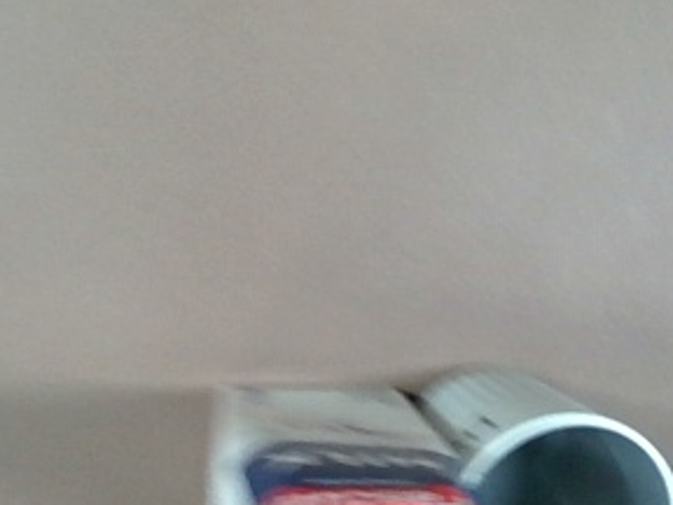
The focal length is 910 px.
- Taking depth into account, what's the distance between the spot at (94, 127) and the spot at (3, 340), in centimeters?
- 9.0 cm
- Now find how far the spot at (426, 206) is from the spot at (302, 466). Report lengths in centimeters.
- 14.2 cm
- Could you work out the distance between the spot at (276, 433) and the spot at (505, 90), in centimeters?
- 17.1 cm
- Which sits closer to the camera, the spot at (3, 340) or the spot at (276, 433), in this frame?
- The spot at (276, 433)
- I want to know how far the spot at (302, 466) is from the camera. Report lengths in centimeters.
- 26.6 cm
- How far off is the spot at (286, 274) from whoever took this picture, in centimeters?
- 36.7 cm
